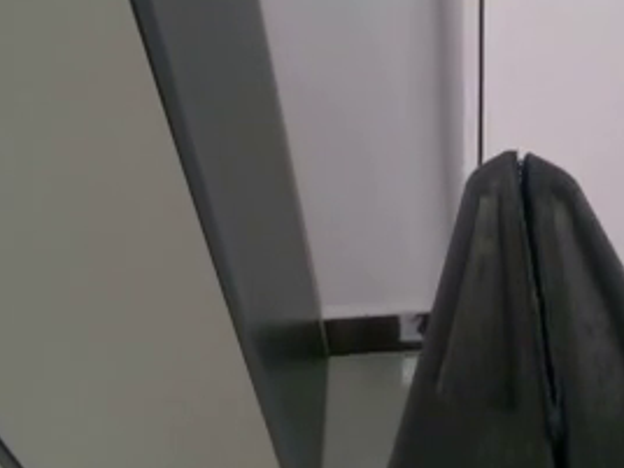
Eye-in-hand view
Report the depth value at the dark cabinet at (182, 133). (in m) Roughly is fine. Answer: 0.49 meters
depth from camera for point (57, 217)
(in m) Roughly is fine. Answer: 0.55 meters
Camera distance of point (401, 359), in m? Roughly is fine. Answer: 1.01 meters
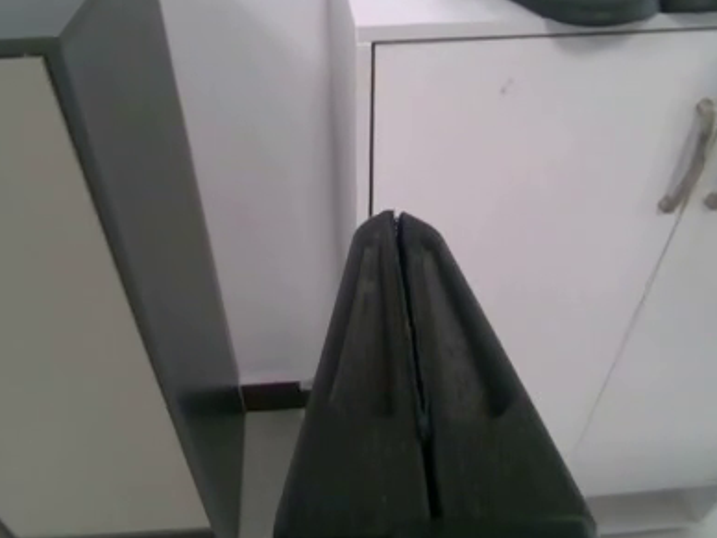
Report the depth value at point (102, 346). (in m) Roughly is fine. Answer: 0.51 meters
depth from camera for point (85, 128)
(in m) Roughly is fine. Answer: 0.38 meters
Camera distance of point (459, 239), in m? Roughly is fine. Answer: 0.46 meters
